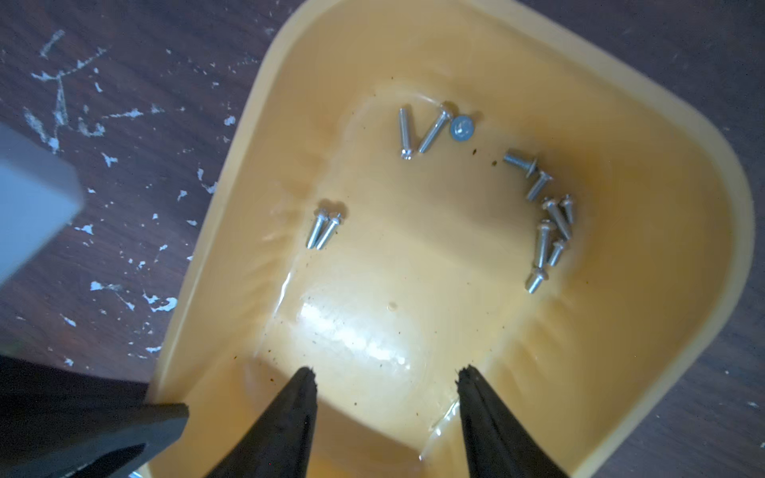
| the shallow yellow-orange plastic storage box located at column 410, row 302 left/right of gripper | right |
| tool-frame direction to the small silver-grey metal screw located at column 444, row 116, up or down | up |
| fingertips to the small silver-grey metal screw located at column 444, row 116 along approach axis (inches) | 3.5 |
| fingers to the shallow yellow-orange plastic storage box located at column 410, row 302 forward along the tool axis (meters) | 0.070 |
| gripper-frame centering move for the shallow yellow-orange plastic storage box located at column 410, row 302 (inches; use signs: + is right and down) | (0.7, 0.9) |
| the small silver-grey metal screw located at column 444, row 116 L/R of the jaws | right |
